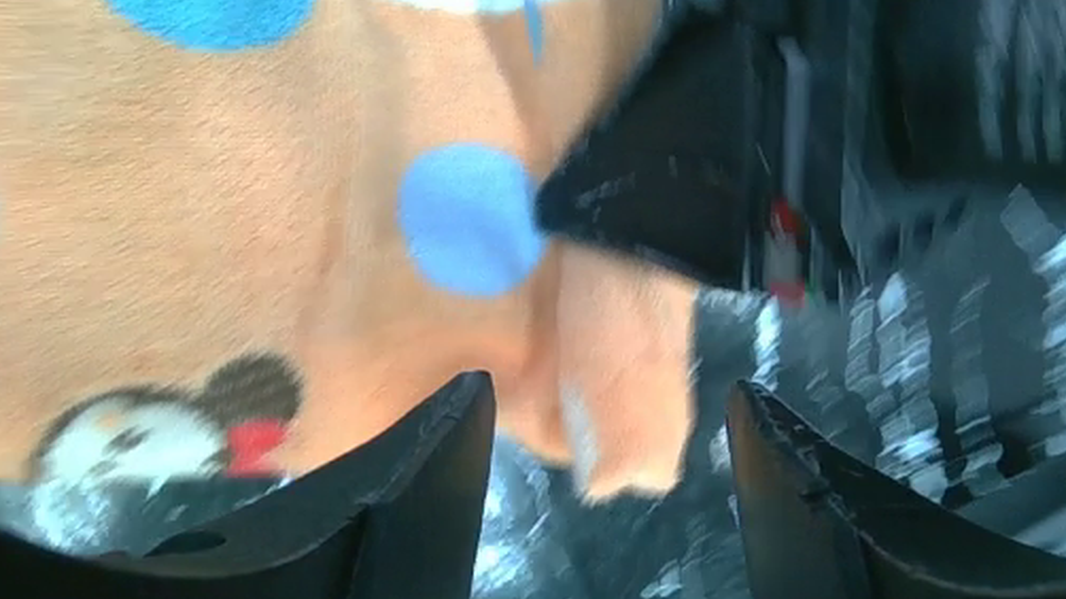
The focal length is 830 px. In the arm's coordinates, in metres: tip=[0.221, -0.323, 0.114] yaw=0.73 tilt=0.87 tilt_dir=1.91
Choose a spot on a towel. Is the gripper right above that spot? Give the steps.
Towel: pixel (243, 164)
Going straight down, the gripper lands at: (473, 338)
Gap right in the picture ≈ -0.059 m
Gap up in the picture ≈ 0.046 m
Picture right, in the arm's axes = (cos(yaw), sin(yaw)) = (cos(0.73), sin(0.73)) = (0.745, 0.667)
Picture up, in the arm's axes = (-sin(yaw), cos(yaw)) = (-0.667, 0.745)
Move = gap right × picture right + gap up × picture up = -0.059 × (0.745, 0.667) + 0.046 × (-0.667, 0.745) = (-0.075, -0.005) m
Target = tip + move = (0.221, -0.323) + (-0.075, -0.005) = (0.146, -0.328) m
Distance to move = √((-0.075)² + (-0.005)²) = 0.075 m
Lined up (within 0.02 m)? 0.075 ≥ 0.02, so no
